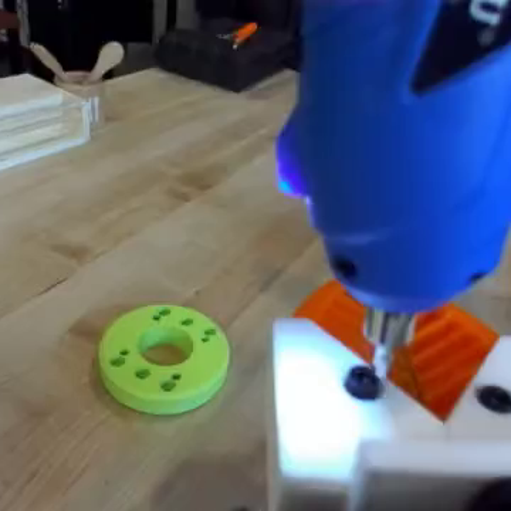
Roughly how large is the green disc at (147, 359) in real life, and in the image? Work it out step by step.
Physical size: about 8.9 cm
Opposite edges: (98, 359), (229, 359)
Size in pixels = 229 - 98 = 131 px
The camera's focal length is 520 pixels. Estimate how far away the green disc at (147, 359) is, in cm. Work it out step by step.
Depth = focal length * physical size / size in pixels = 520 * 8.9 / 131 = 35.3 cm
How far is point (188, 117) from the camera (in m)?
0.767
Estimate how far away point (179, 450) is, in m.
0.322
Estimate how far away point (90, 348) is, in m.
0.379
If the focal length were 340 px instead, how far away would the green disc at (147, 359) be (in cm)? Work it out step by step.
Depth = focal length * physical size / size in pixels = 340 * 8.9 / 131 = 23.1 cm
